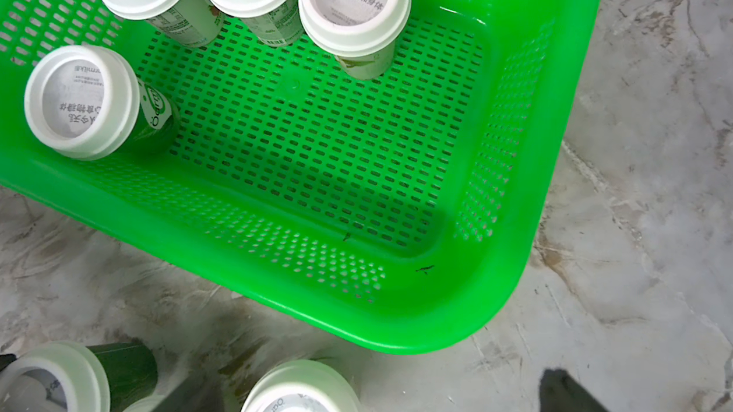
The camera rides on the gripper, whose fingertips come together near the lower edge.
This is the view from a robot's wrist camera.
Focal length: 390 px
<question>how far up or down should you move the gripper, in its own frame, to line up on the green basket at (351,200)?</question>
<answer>0.068m down</answer>
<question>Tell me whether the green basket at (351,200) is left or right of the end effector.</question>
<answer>left</answer>
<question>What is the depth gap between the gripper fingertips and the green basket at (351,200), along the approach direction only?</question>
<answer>about 0.197m</answer>
